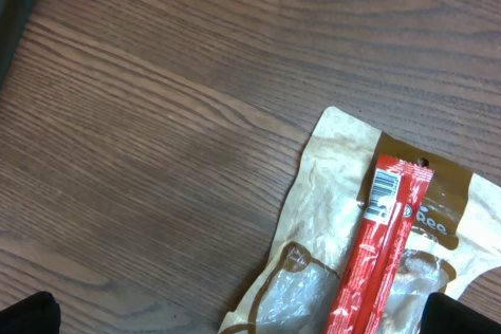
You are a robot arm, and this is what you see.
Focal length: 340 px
What's the along-axis gap between the gripper tips and the packet at x=461, y=243? Answer: around 0.115 m
How big is the sideways gap from the hand to the red stick pack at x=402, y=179, and which way? Answer: right: 0.104 m
distance left right from fingers to the packet at x=461, y=243? Answer: right: 0.149 m
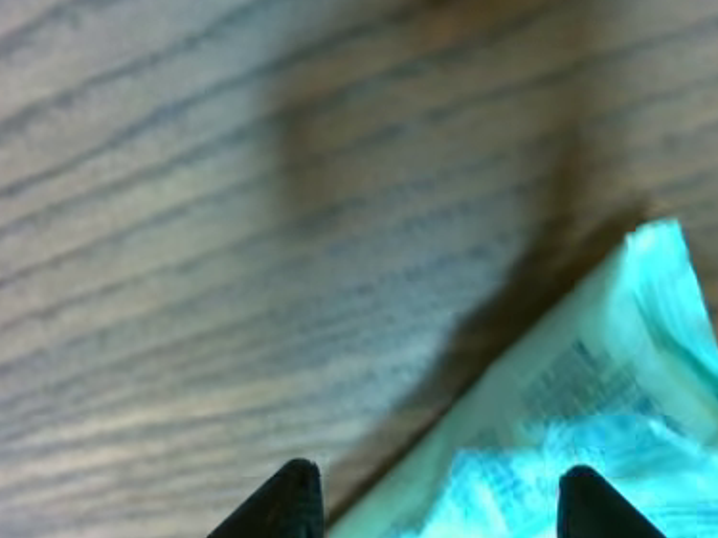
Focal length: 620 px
What's the along-axis gap between the gripper tips and the teal packet? Answer: around 0.019 m
How big is the sideways gap from the hand to the teal packet, and which way? Answer: right: 0.030 m
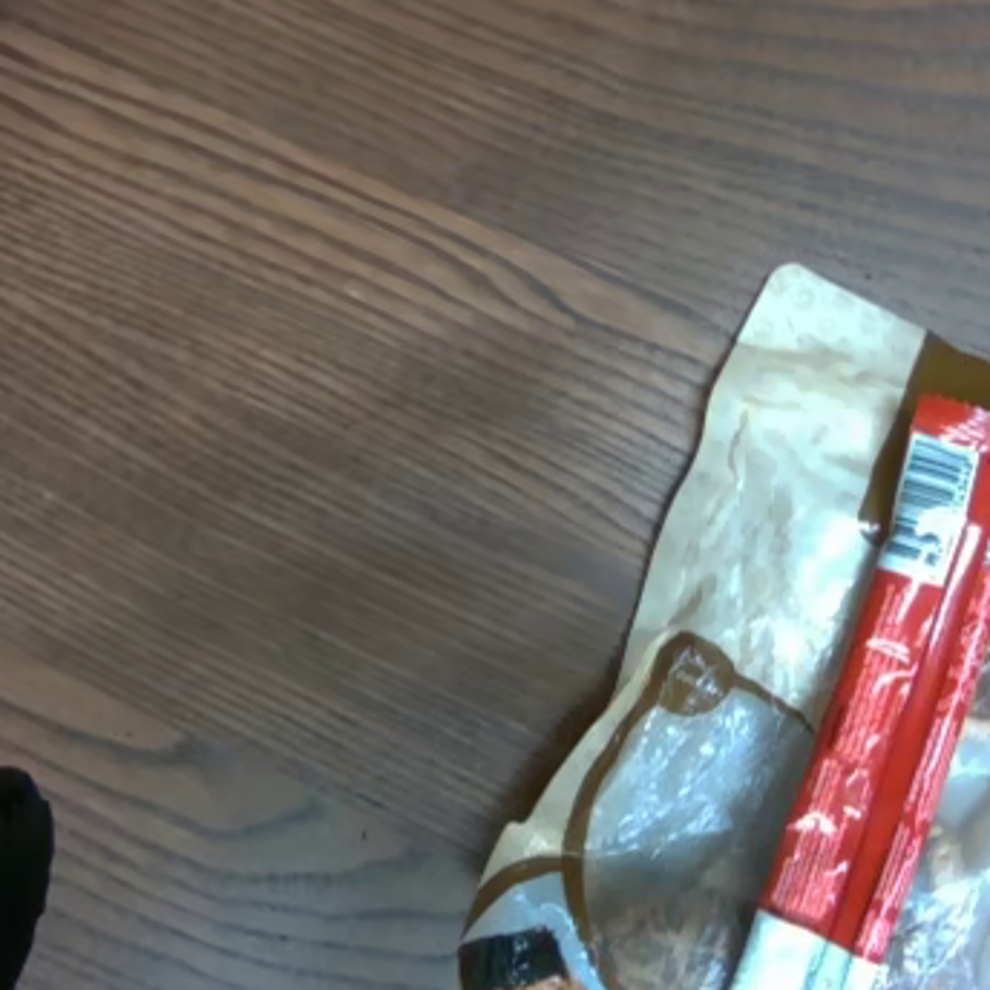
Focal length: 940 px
What's the along-axis gap between the gripper tips and the red stick pack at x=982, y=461? Answer: around 0.125 m
How big is the sideways gap from the hand to the red stick pack, and which way? Answer: right: 0.104 m
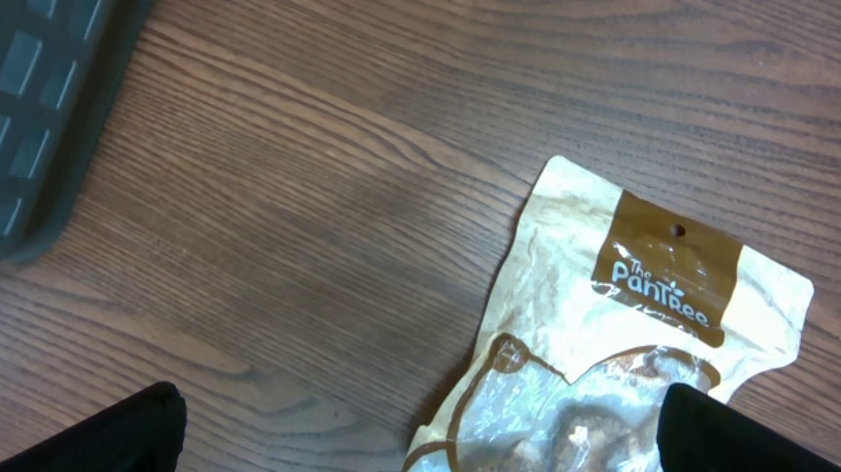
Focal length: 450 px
What's the along-axis gap between the gripper tips and the packet? Answer: around 0.114 m
How big is the sideways gap from the hand to the packet, and which way? Answer: right: 0.110 m
